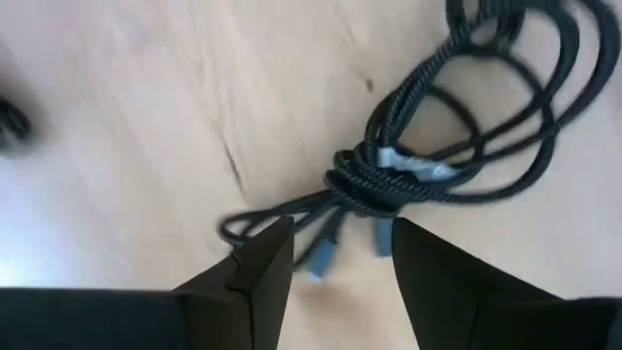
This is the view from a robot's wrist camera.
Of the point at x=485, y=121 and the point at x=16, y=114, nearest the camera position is the point at x=485, y=121.
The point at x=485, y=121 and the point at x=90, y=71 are 9.2 inches apart.
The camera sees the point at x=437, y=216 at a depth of 7.0 inches.
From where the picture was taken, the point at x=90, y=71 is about 7.6 inches away.
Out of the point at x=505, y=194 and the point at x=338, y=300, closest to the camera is the point at x=505, y=194.
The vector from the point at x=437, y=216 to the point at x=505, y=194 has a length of 1.4 inches.
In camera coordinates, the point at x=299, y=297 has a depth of 7.9 inches.
